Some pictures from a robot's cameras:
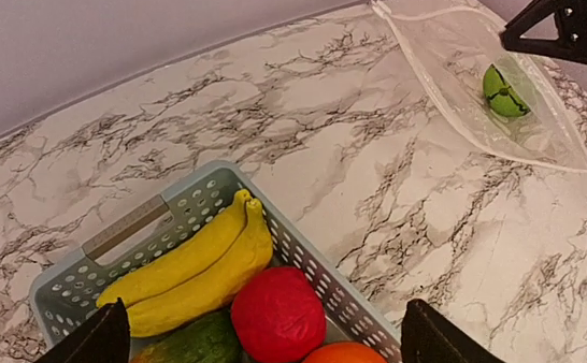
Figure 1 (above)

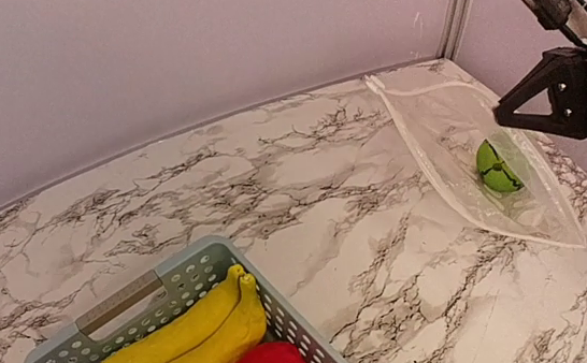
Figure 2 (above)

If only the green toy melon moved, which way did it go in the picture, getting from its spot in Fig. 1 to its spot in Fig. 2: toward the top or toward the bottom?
toward the bottom
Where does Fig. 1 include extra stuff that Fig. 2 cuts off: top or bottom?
bottom
